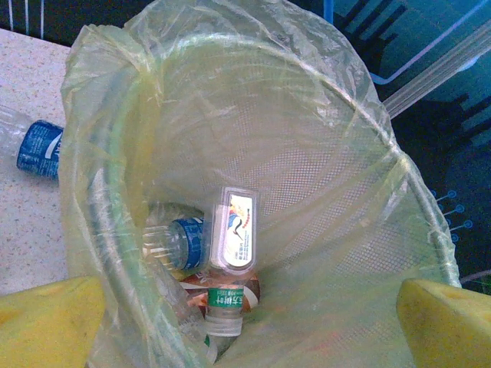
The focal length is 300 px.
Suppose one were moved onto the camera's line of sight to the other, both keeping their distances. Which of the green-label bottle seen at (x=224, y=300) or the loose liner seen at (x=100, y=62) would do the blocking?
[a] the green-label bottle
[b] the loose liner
b
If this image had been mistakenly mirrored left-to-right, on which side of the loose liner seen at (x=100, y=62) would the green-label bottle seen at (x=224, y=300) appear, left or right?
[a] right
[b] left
b
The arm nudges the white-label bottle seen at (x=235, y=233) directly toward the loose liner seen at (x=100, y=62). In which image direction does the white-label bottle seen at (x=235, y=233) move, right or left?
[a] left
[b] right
a
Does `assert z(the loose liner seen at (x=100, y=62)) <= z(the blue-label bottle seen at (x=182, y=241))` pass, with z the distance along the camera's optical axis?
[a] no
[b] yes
b
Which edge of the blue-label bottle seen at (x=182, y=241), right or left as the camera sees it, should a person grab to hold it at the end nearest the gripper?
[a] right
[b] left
a
